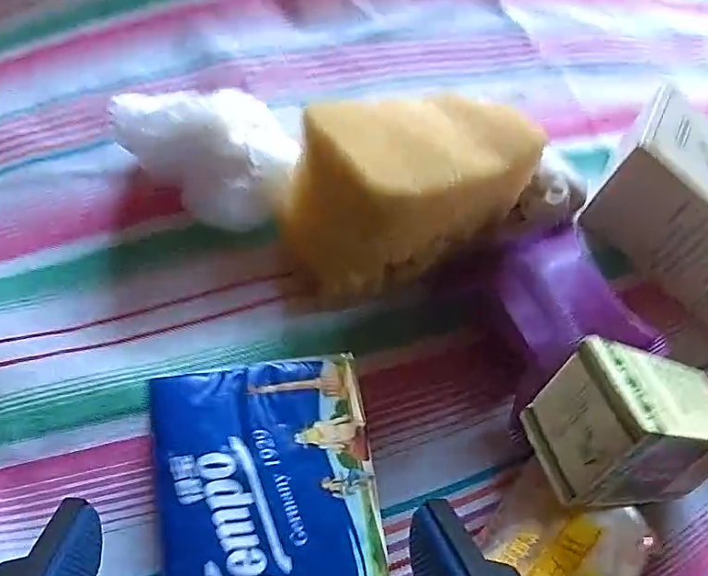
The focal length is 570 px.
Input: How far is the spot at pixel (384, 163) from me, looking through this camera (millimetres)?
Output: 131 mm
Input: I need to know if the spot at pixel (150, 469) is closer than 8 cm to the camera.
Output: no
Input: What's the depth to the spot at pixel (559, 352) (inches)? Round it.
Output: 6 in
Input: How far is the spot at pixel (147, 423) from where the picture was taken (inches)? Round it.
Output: 6 in
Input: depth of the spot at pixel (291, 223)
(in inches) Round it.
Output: 6 in
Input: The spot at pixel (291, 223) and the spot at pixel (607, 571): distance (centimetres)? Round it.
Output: 13 cm
